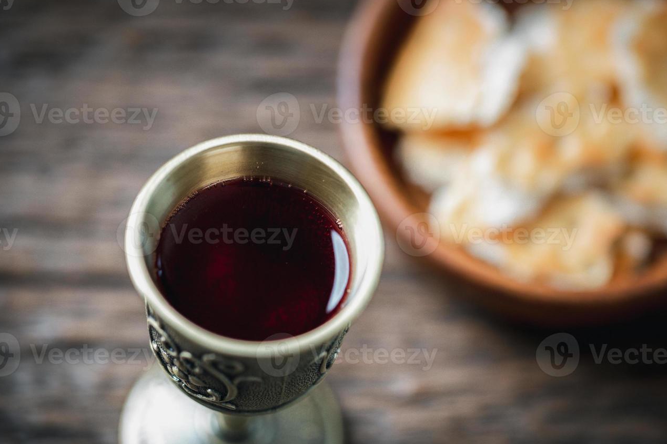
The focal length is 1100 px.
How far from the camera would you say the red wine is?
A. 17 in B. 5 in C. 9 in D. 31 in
C.

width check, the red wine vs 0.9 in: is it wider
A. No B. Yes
B.

